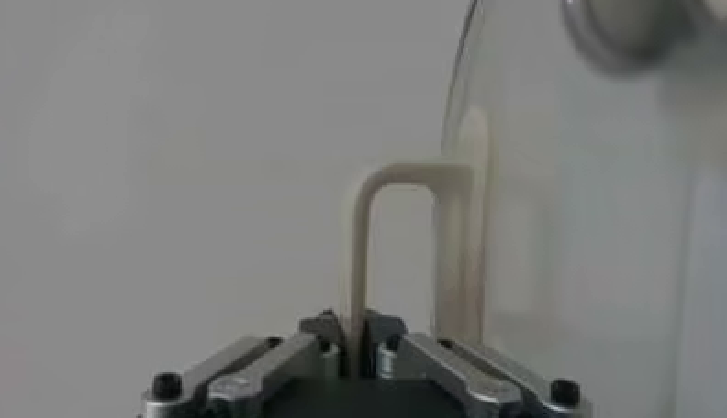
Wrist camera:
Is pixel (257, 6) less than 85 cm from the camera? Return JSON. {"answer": true}
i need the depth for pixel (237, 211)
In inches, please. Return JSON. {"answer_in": 24.0}
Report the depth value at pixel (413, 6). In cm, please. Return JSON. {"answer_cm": 58.1}
